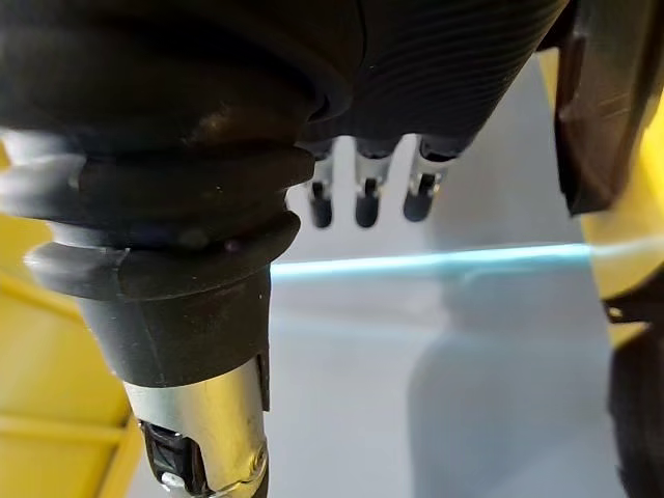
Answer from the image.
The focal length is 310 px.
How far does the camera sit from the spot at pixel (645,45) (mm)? Approx. 151 millimeters.
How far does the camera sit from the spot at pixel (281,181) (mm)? Approx. 65 millimeters.
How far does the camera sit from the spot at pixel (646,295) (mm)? Approx. 137 millimeters.
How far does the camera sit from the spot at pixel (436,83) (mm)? Approx. 79 millimeters.
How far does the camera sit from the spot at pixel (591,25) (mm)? Approx. 182 millimeters.
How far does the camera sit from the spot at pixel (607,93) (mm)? Approx. 186 millimeters.
